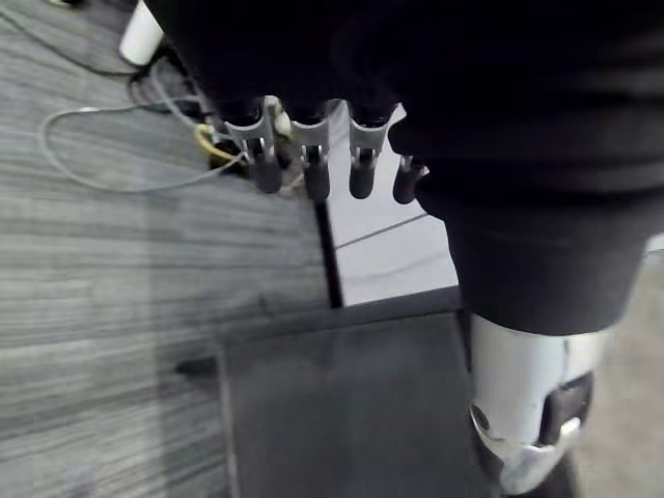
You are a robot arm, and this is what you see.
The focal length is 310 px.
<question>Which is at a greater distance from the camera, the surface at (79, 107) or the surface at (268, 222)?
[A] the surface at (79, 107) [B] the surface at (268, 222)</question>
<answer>B</answer>
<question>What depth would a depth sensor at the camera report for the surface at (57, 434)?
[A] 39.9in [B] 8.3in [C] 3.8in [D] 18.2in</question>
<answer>D</answer>
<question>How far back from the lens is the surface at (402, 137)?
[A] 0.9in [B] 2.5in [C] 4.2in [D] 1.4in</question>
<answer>B</answer>
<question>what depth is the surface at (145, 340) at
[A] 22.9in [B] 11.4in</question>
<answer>A</answer>
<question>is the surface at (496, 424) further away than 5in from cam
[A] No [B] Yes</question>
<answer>A</answer>
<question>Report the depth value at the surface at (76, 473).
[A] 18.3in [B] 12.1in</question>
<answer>A</answer>
